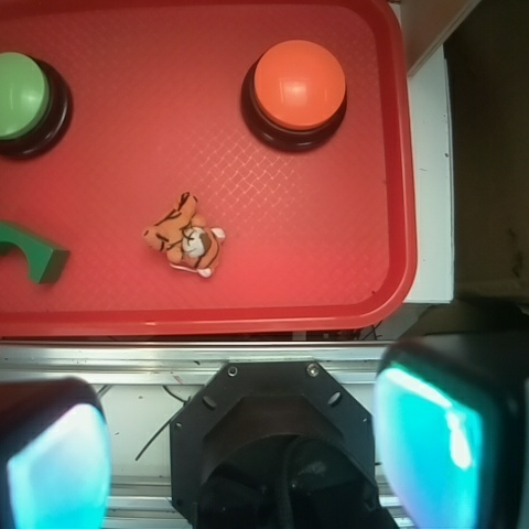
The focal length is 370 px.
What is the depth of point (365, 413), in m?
0.253
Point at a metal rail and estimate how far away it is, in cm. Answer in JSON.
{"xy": [152, 357], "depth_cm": 28.1}
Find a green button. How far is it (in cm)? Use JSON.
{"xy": [11, 98], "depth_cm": 26.0}
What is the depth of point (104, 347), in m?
0.279
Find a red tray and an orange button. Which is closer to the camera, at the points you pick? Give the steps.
Red tray: pixel (163, 122), depth ≈ 29.4 cm
Orange button: pixel (297, 90), depth ≈ 26.4 cm
Comparison: 26.4 < 29.4
Closer: orange button
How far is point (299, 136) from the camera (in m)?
0.280
